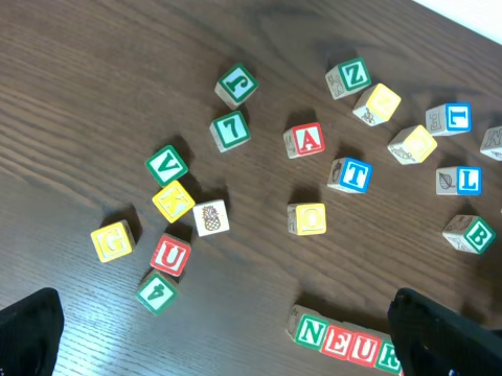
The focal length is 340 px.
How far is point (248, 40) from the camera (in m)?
0.36
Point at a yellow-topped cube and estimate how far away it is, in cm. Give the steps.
Pixel: (380, 100)
Opposite edges: (362, 95), (392, 116)
Span in pixels = sqrt((392 - 362)**2 + (116 - 95)**2) = 37 px
Physical span ~ 3.8 cm
Depth = focal length * physical span / span in pixels = 340 * 3.8 / 37 = 34.9 cm
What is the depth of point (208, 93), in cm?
35.8
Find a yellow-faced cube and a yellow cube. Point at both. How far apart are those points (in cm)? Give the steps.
Yellow-faced cube: at (173, 200), depth ~ 32.0 cm
Yellow cube: at (112, 238), depth ~ 31.2 cm
Offset across the image ~ 6.5 cm
Depth offset = 32.0 - 31.2 = 0.8 cm
Total distance = sqrt(offset across the image**2 + depth offset**2) = sqrt(6.5**2 + 0.8**2) = 6.5 cm
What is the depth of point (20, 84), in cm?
33.4
